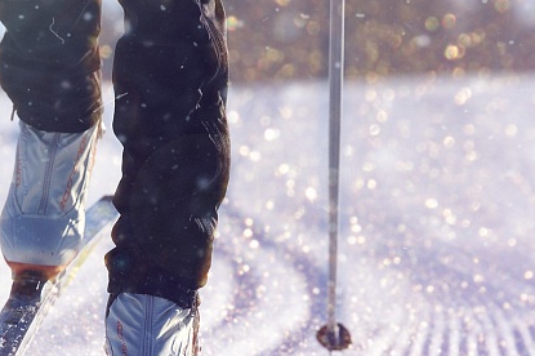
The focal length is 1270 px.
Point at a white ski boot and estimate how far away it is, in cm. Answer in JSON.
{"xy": [47, 200], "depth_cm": 134.4}
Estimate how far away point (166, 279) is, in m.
1.18
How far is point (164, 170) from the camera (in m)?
1.16
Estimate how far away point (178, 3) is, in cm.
113.1
